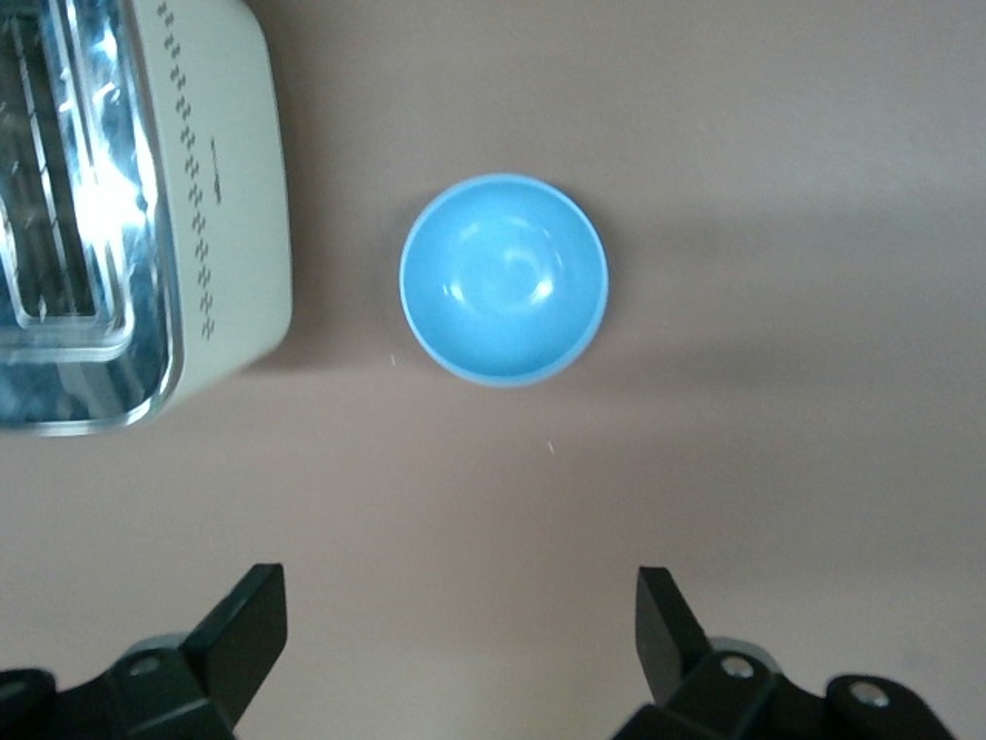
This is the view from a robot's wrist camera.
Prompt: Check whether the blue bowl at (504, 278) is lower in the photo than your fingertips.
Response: no

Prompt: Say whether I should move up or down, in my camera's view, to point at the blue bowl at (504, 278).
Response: up

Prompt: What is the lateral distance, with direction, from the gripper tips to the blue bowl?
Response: right by 1.5 centimetres

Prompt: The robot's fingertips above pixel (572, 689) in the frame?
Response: yes

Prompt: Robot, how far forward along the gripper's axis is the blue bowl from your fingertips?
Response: 28.1 centimetres

